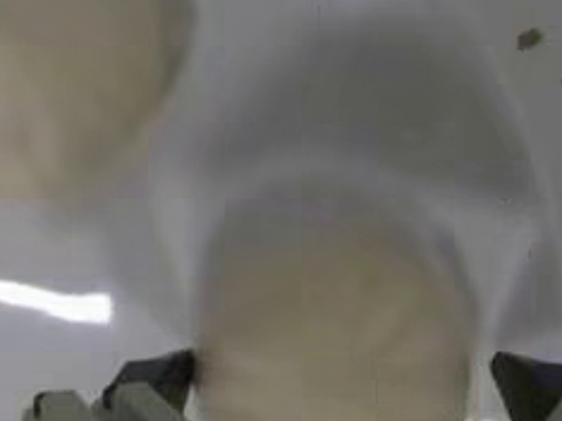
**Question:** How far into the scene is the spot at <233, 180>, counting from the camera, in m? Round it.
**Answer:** around 0.24 m

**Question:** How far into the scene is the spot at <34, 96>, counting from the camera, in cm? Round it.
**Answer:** around 22 cm

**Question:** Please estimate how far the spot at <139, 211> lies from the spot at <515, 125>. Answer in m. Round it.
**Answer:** around 0.11 m

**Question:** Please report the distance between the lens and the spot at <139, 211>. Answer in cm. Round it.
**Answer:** around 24 cm

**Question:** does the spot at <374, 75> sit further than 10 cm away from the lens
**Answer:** yep

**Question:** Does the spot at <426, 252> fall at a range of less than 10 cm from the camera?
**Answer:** nope

